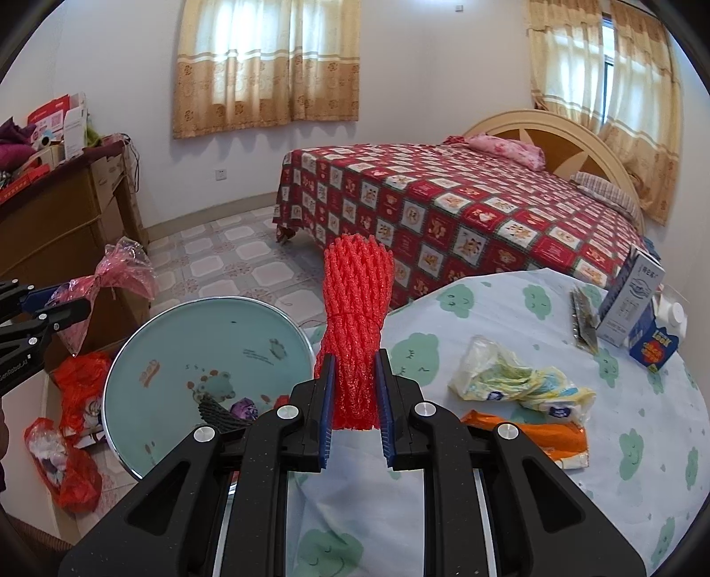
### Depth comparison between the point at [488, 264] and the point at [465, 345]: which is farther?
The point at [488, 264] is more distant.

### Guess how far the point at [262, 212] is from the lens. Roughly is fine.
About 2.0 m from the camera.

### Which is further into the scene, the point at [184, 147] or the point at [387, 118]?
Farther: the point at [387, 118]

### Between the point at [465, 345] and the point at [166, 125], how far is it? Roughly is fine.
~2.1 m

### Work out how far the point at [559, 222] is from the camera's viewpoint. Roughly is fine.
Its depth is about 0.6 m.

